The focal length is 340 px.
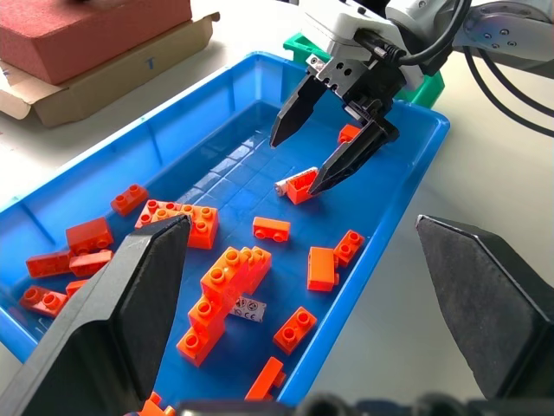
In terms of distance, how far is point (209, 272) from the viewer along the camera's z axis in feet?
0.668

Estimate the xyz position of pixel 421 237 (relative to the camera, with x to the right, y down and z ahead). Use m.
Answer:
(0.041, 0.008, 0.095)

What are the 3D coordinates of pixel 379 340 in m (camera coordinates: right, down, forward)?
(0.072, 0.089, 0.232)

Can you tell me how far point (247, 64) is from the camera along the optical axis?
1.228 ft

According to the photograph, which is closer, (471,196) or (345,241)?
(345,241)

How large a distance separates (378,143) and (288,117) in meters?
0.085

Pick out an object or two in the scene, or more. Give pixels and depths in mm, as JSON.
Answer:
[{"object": "orange brick", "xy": [305, 188], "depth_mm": 299}]

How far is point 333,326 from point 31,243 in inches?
8.75

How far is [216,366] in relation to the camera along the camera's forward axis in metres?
0.220

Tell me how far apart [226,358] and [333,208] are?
154 millimetres

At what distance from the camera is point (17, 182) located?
1.050ft

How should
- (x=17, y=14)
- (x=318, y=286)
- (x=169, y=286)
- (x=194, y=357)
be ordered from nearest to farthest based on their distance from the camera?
(x=169, y=286), (x=194, y=357), (x=318, y=286), (x=17, y=14)

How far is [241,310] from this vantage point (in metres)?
0.235

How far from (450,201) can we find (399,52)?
17.6 cm

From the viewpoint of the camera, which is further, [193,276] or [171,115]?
[171,115]

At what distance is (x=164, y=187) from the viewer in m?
0.318

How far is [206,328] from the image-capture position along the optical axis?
0.206m

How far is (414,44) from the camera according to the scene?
0.786 feet
